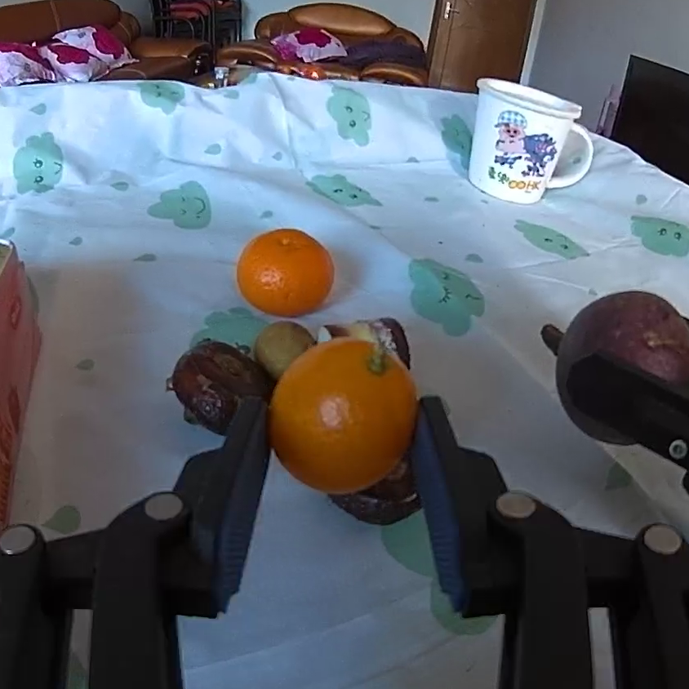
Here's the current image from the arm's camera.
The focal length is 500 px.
If this scene were split into depth-ordered layers for compositing, would the layer for the large orange at column 343, row 411 sit below the layer for the printed white mug?
(A) no
(B) yes
A
If the arm picks up the large orange at column 343, row 411 and sets it down on the printed white mug, is its sideways motion in the image leftward?
(A) no
(B) yes
A
Moving from the large orange at column 343, row 411 to the printed white mug, does the horizontal pixel coordinate increase?
(A) no
(B) yes
B
Using the usual image convention with the origin at the top-left corner, which has a greater row index: the large orange at column 343, row 411 or the small bright orange at column 283, row 267?
(A) the small bright orange
(B) the large orange
B
Moving at the same steady speed straight from the camera, which could the gripper reach last, the large orange at column 343, row 411 or the printed white mug?
(A) the large orange
(B) the printed white mug
B
